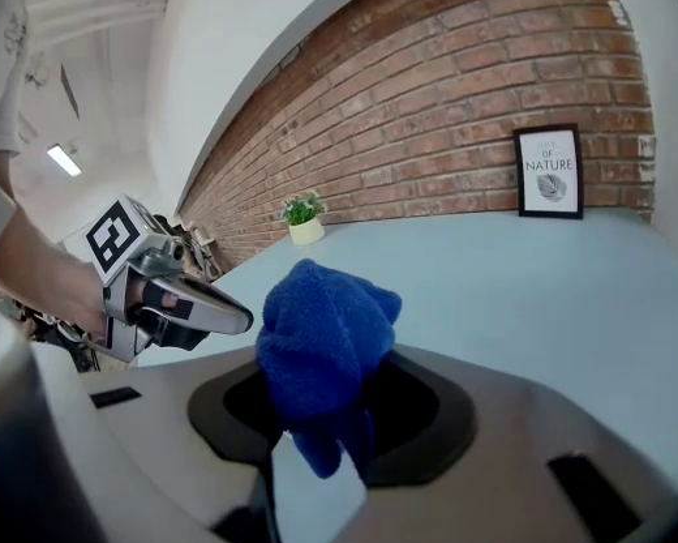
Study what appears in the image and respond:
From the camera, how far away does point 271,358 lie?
0.249 ft

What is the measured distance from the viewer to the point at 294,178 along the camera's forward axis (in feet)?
2.416

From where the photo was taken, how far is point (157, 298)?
0.465 ft

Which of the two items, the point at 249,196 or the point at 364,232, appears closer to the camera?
the point at 364,232

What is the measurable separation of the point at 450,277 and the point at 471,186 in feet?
0.762

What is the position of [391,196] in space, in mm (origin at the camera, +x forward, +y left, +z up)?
(527, -152, 212)

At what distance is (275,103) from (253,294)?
0.677 meters

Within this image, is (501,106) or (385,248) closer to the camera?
(501,106)

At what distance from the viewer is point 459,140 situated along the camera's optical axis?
0.332 meters

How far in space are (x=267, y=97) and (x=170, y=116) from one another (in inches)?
45.79

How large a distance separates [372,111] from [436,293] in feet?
1.501

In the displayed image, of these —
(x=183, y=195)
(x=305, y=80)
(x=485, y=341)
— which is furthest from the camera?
(x=183, y=195)

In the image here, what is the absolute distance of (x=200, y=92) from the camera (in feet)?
1.853

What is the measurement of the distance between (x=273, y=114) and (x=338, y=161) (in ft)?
1.159

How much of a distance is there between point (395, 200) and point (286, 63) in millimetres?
585

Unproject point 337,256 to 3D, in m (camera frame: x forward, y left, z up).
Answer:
(0.562, 0.006, 0.042)

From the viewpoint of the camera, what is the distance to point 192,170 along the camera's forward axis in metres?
1.213

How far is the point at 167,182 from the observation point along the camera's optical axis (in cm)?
195.8

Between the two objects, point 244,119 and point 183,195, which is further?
point 183,195

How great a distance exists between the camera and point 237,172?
1.007 metres

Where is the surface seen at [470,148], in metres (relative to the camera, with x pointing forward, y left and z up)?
(0.329, -0.286, 0.257)

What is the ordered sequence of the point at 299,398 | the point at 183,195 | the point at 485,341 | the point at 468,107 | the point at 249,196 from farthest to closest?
the point at 183,195 > the point at 249,196 > the point at 468,107 > the point at 485,341 > the point at 299,398

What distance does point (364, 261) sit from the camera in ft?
1.590
